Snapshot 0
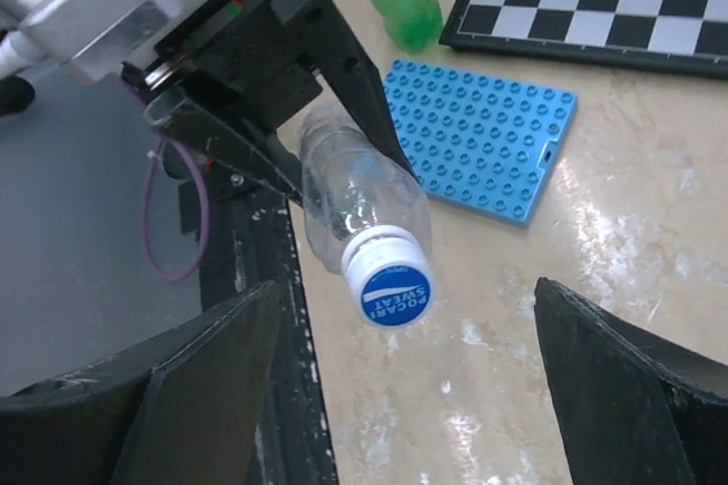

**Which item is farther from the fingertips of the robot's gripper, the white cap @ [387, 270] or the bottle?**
bottle

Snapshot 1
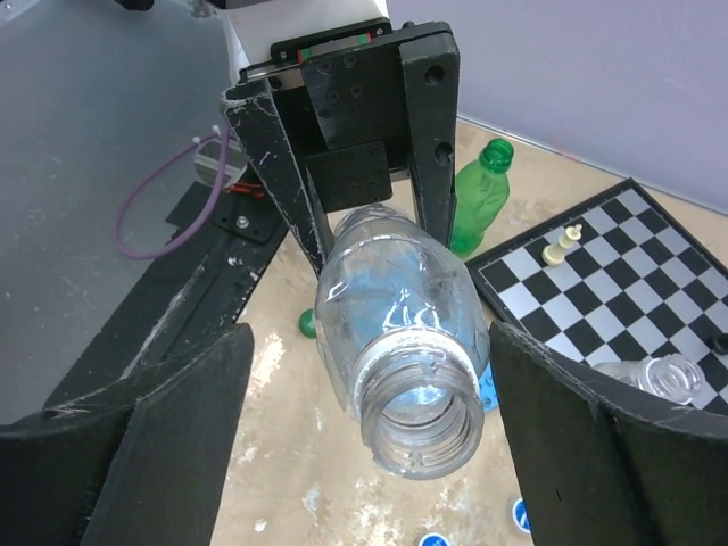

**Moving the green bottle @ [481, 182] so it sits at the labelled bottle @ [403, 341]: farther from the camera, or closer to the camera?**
closer

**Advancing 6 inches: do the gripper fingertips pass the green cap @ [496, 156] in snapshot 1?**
No.

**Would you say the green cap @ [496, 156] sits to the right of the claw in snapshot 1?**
Yes.

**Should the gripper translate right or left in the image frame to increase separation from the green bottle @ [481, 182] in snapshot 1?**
left

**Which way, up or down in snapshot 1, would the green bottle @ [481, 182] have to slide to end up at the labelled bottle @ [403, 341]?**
down

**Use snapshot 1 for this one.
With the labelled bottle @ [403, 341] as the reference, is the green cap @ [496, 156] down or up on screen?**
up

